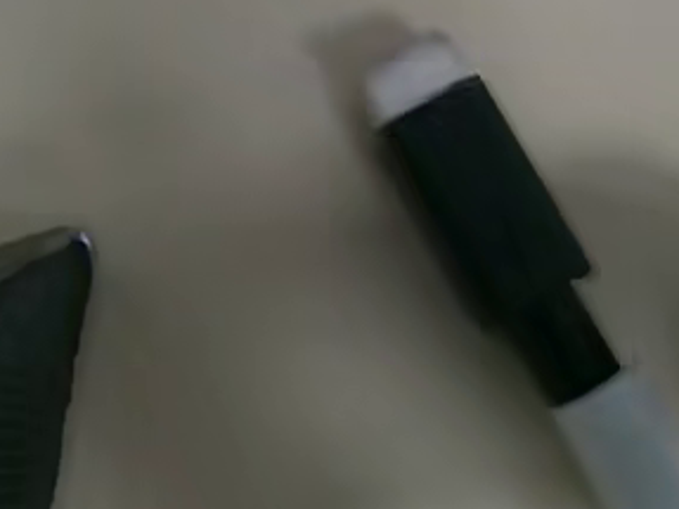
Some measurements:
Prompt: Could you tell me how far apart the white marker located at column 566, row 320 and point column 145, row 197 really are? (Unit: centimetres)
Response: 4.7

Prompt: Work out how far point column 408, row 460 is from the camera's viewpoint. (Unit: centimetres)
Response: 10.2

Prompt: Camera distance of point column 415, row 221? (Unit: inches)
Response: 4.1

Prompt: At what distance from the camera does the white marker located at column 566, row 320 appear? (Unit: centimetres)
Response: 9.8

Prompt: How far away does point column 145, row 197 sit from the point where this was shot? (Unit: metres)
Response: 0.103

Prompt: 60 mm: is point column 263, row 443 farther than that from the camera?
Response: yes

